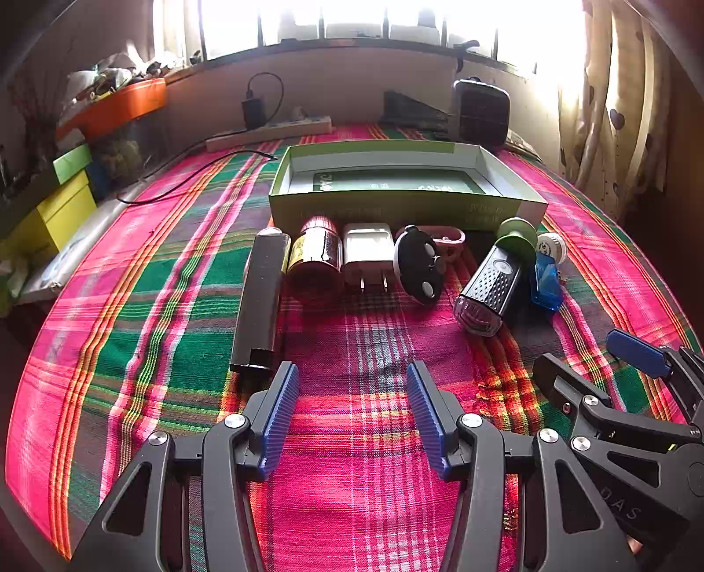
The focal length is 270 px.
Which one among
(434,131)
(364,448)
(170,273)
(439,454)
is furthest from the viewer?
(434,131)

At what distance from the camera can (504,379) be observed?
0.393 feet

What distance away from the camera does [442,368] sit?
0.419ft

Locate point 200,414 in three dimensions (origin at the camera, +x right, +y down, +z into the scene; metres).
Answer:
(-0.074, 0.057, 0.110)

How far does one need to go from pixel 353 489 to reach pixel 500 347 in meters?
0.105

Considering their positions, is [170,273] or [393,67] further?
[393,67]

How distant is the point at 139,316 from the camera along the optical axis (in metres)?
0.152

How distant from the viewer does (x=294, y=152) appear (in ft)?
0.913

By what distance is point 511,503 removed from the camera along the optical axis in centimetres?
7.7

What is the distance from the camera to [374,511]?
83 millimetres

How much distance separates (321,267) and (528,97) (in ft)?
2.519

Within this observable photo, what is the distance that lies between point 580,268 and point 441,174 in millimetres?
188

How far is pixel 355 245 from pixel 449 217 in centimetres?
8.8

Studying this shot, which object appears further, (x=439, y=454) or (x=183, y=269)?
(x=183, y=269)

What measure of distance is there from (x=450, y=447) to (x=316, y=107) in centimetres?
64.9

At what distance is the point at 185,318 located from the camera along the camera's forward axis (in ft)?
0.496

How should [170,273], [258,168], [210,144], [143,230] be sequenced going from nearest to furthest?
[170,273] → [143,230] → [258,168] → [210,144]

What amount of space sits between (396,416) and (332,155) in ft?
0.932

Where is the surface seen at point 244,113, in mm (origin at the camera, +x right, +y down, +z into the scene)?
(-211, -365, 412)

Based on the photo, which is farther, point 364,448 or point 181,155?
point 181,155

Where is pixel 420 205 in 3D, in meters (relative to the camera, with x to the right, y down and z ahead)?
(0.051, -0.069, 0.189)

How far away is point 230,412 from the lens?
0.368 ft

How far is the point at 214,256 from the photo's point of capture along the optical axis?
192 mm
